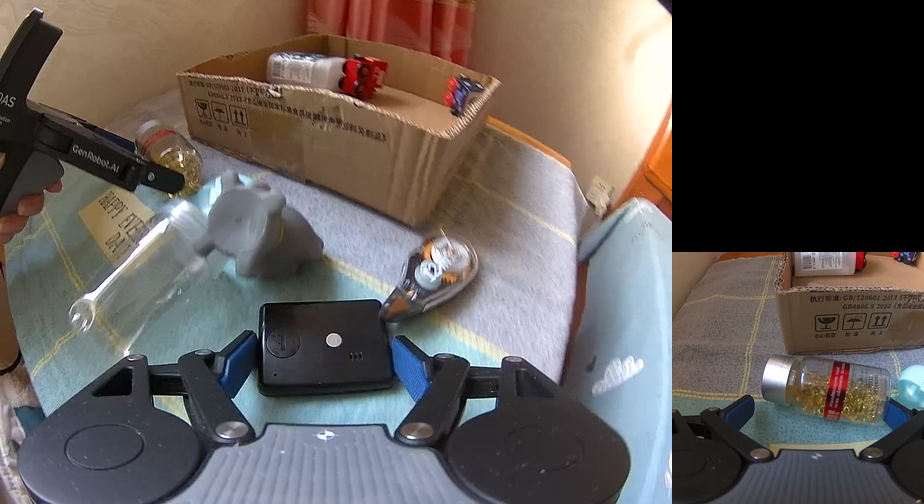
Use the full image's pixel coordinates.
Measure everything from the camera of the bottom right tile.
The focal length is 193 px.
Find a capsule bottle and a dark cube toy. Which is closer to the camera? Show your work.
Capsule bottle: at (829, 393), depth: about 12.6 cm
Dark cube toy: at (906, 252), depth: about 29.5 cm
Compare the depths: 12.6 < 29.5
Closer to the camera: capsule bottle
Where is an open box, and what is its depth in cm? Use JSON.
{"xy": [883, 322], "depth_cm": 16.4}
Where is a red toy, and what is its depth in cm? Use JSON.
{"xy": [858, 253], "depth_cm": 25.1}
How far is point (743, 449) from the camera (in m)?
0.061
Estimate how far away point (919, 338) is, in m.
0.186
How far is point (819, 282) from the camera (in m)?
0.243
